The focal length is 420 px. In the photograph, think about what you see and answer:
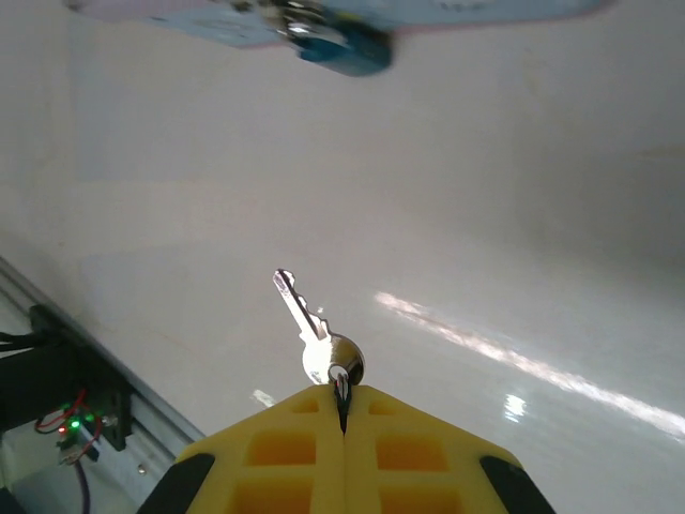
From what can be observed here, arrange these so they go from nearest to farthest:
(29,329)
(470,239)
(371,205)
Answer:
(470,239)
(371,205)
(29,329)

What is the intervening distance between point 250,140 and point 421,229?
10.2 centimetres

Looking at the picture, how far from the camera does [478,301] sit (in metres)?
0.15

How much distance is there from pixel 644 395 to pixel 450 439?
3.67 inches

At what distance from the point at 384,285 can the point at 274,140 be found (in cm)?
8.7

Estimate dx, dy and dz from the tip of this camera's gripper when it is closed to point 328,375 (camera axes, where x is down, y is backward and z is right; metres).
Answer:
(-0.007, -0.001, -0.004)

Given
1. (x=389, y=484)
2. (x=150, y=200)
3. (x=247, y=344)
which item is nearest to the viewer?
(x=389, y=484)

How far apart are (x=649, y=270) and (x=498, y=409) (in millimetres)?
70

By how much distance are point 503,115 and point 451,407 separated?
0.11 meters

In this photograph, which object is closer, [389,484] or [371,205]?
[389,484]

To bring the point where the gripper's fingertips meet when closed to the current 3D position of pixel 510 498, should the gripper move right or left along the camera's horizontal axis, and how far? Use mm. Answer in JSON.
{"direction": "right", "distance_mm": 21}

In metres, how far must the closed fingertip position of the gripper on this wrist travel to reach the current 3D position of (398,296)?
0.08

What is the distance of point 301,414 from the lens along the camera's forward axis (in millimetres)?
76

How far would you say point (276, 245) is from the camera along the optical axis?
0.21 metres

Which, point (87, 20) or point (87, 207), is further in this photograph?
point (87, 207)

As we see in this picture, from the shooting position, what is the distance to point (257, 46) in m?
0.20

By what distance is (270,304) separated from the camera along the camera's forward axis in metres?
0.22

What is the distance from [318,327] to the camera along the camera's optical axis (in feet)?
0.34

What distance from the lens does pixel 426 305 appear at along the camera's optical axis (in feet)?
0.54

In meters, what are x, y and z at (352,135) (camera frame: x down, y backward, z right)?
(-0.049, -0.173, 0.006)

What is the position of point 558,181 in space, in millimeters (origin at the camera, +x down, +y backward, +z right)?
(-23, -129, 68)

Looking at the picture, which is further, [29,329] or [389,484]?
[29,329]

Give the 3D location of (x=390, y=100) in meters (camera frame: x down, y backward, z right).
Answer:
(-0.059, -0.160, 0.019)

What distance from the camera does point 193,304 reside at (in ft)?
0.88

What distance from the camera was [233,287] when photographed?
0.24 m

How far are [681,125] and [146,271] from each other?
0.983 ft

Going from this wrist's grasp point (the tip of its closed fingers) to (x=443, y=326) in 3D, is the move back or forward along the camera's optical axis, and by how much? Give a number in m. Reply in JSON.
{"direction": "forward", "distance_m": 0.068}
